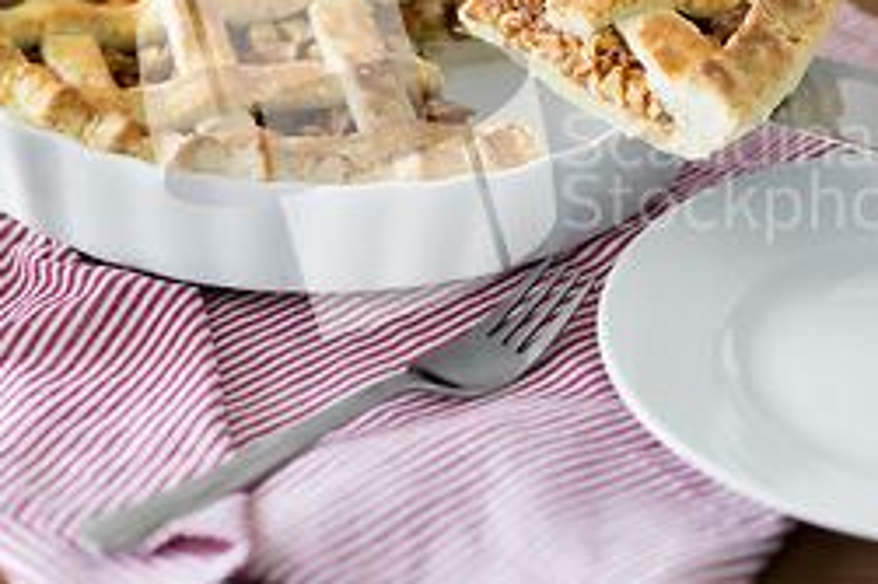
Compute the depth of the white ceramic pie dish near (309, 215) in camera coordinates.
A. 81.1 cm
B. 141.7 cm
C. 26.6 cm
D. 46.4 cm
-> A
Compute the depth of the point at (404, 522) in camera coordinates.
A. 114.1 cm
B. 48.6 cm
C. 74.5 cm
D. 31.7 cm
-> C
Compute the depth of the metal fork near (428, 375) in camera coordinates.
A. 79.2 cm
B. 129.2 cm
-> A
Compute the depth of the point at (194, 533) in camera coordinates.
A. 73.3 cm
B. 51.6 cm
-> A
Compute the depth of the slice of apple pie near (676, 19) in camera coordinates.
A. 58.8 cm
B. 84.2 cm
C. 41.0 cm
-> B
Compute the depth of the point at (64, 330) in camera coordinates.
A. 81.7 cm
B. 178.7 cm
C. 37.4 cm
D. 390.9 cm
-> A
